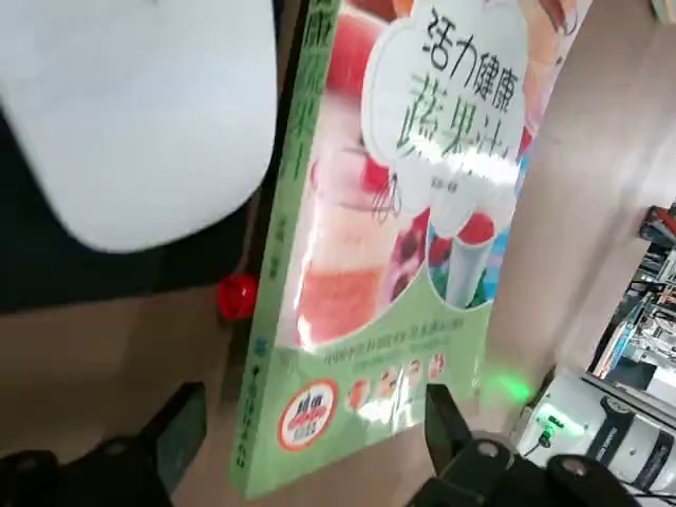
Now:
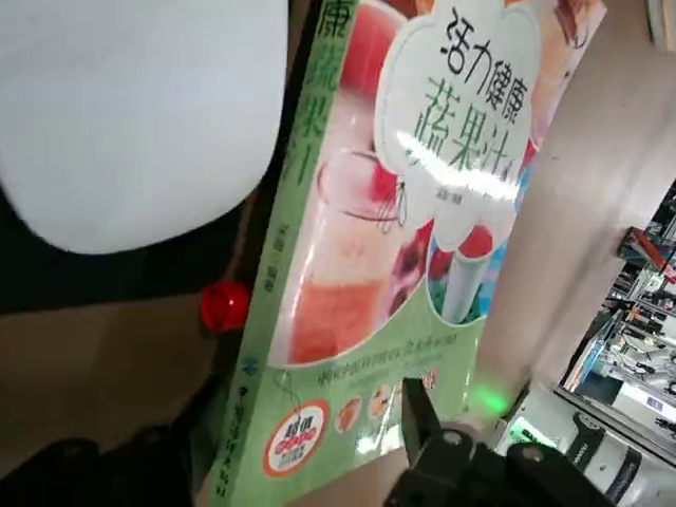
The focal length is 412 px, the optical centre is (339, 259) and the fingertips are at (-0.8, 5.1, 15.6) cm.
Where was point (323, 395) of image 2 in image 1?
[330, 374]
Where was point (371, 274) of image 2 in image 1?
[369, 260]
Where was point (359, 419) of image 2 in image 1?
[369, 399]
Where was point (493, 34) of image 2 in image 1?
[476, 29]
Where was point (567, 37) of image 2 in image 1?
[556, 25]
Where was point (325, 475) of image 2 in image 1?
[339, 451]
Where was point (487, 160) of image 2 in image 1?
[481, 148]
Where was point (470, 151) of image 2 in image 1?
[462, 141]
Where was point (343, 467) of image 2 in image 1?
[357, 444]
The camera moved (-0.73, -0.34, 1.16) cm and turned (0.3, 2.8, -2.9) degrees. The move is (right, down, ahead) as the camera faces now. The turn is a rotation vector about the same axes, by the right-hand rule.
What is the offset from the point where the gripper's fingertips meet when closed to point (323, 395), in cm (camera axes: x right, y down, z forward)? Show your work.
Same point in image 1: (330, 374)
Lens distortion: small
With the camera's turn undone = (330, 374) rotated by (-0.3, -2.8, 2.9) degrees = (304, 376)
Shift in x = 304 - 323 = -19 px
Pixels from centre = 304 - 339 = -35 px
Depth = (focal length * move right - pixels from centre * move ahead) / shift = (412 * (-0.73) - (-35) * 1.16) / (-19) = (-300.76 - (-40.6)) / (-19) = -260.16 / (-19) = 13.7 cm
Right of the camera = (x - centre x) * depth / focal length = (323 - 339) * 13.7 / 412 = -0.5 cm
Down from the camera = (y - centre y) * depth / focal length = (395 - 259) * 13.7 / 412 = 4.5 cm
Offset = (right, down, depth) - fingertips = (-0.5, 4.5, 13.7) - (-0.8, 5.1, 15.6) = (0.3, -0.6, -1.9) cm
Between the fingers? yes
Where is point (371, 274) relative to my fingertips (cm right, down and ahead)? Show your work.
Same point in image 1: (369, 260)
Lens distortion: small
With the camera's turn undone = (369, 260) rotated by (-0.3, -2.8, 2.9) degrees = (349, 263)
Shift in x = 349 - 371 = -22 px
Pixels from centre = 349 - 339 = 10 px
Depth = (focal length * move right - pixels from centre * move ahead) / shift = (412 * (-0.73) - 10 * 1.16) / (-22) = (-300.76 - 11.6) / (-22) = -312.36 / (-22) = 14.2 cm
Right of the camera = (x - centre x) * depth / focal length = (371 - 339) * 14.2 / 412 = 1.1 cm
Down from the camera = (y - centre y) * depth / focal length = (274 - 259) * 14.2 / 412 = 0.5 cm
Offset = (right, down, depth) - fingertips = (1.1, 0.5, 14.2) - (-0.8, 5.1, 15.6) = (1.9, -4.6, -1.4) cm
Between the fingers? no
